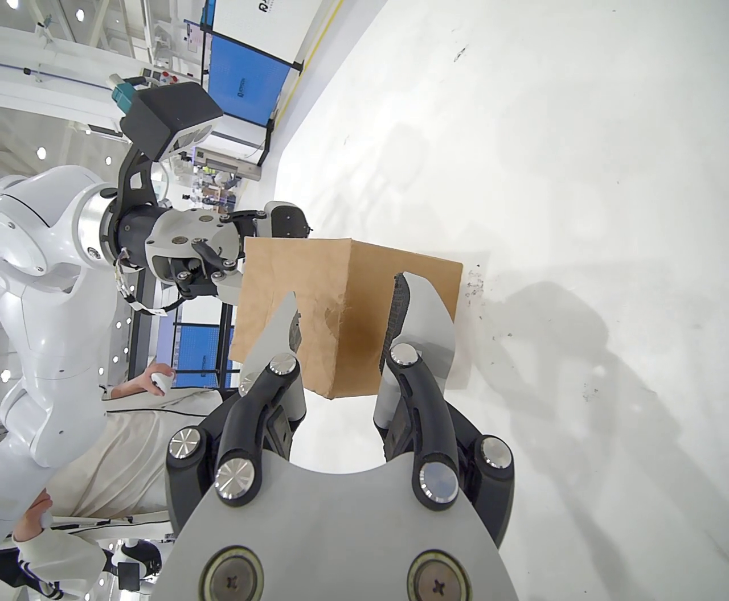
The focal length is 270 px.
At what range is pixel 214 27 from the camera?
2.16m

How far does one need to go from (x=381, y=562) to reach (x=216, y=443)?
5.1 centimetres

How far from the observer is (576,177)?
115mm

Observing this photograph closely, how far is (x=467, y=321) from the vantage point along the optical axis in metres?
0.16

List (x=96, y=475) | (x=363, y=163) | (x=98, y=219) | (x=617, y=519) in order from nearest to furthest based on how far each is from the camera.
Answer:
(x=617, y=519) < (x=98, y=219) < (x=363, y=163) < (x=96, y=475)

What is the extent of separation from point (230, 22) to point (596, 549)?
3310mm

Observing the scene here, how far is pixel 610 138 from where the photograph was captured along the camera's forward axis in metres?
0.10

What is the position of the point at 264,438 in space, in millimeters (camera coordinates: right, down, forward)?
(-21, 36, 71)

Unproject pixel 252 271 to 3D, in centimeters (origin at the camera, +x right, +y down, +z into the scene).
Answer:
(-5.6, -1.5, 16.5)

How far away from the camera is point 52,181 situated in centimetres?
23.0

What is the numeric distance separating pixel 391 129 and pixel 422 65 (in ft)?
0.19

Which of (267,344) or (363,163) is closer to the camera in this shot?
(267,344)

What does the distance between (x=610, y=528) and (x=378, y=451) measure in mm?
165

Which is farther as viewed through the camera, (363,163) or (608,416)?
(363,163)

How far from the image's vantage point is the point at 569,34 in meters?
0.12

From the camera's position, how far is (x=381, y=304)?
13.7cm

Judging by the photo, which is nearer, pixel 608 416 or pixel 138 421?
pixel 608 416

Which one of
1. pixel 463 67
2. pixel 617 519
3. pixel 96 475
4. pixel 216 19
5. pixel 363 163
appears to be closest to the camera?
pixel 617 519

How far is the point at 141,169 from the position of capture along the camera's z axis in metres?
0.22

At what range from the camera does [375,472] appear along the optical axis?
62 millimetres

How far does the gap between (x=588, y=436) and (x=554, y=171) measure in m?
0.12

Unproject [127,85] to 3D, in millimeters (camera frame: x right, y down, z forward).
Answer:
(-132, -132, 158)

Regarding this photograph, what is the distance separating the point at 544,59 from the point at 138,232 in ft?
0.99
